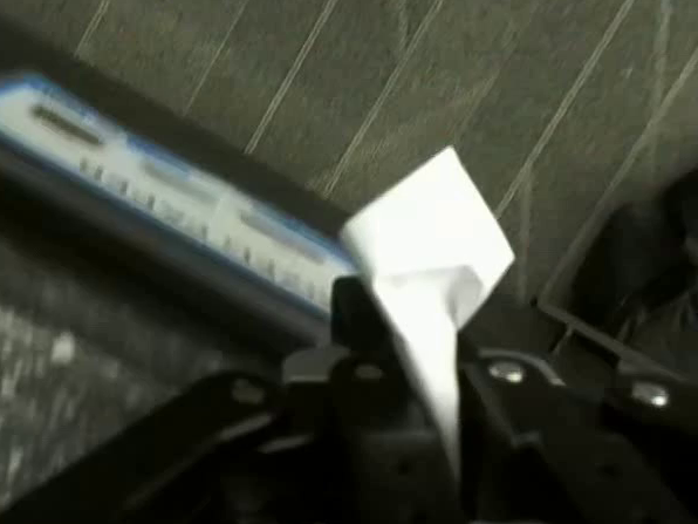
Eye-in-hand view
- Quick sanity check: the spot at pixel (251,47) more than 200 cm out from the camera?
- No.
- camera to the crumpled paper distance pls
[cm]
- Maybe 15.3 cm.
- Tell me if the spot at pixel (368,504) is beyond 5 cm from the camera.
- Yes.
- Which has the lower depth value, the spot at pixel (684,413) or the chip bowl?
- I can't answer that: there isn't a chip bowl in the photo.
